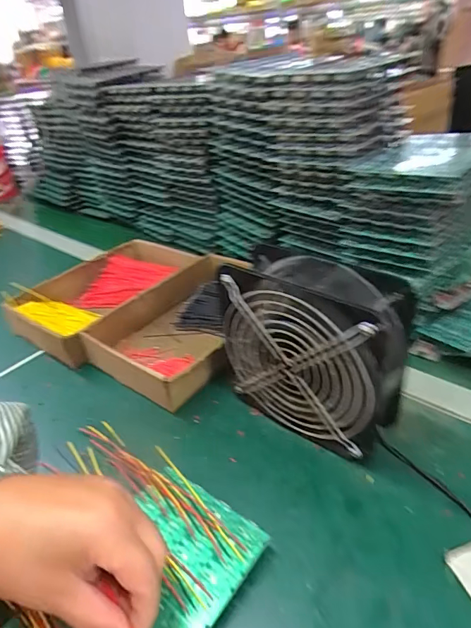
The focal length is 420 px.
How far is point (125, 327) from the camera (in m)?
0.521
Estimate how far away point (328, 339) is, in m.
0.324
